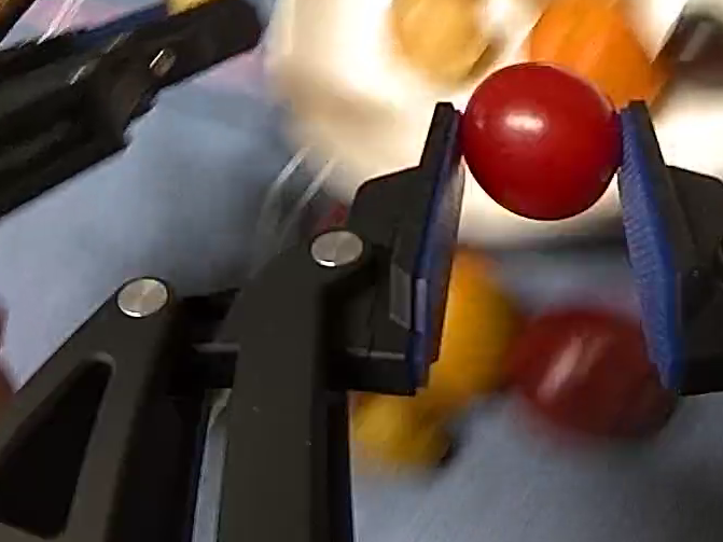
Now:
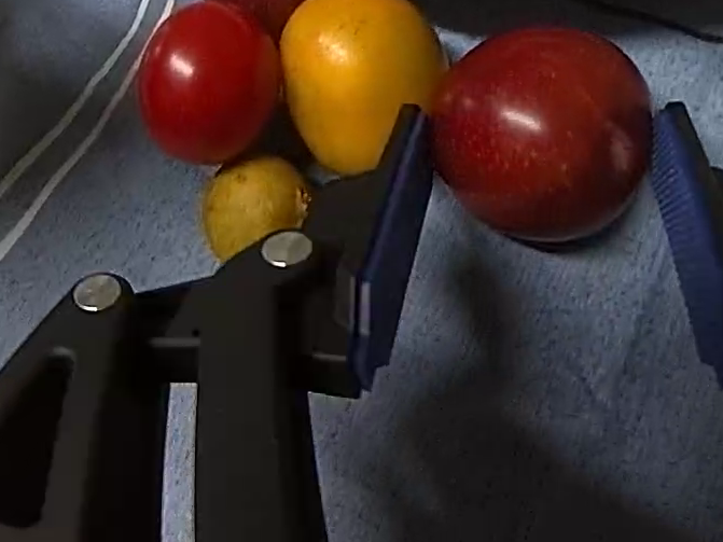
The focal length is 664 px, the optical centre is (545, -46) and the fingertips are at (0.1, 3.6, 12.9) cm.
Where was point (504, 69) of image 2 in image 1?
[561, 331]
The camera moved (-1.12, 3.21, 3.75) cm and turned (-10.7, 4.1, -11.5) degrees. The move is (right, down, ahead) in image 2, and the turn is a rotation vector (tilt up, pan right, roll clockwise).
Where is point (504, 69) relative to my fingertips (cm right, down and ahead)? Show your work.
Same point in image 1: (561, 331)
Lens distortion: too large to triangulate
Estimated depth ≈ 11.1 cm
Right of the camera = (x - centre x) * depth / focal length = (504 - 545) * 11.1 / 664 = -0.7 cm
Down from the camera = (y - centre y) * depth / focal length = (69 - (-46)) * 11.1 / 664 = 1.9 cm
Offset = (right, down, depth) - fingertips = (-0.7, 1.9, 11.1) - (0.1, 3.6, 12.9) = (-0.8, -1.7, -1.8) cm
If I closed now, would that point be between the fingertips? no
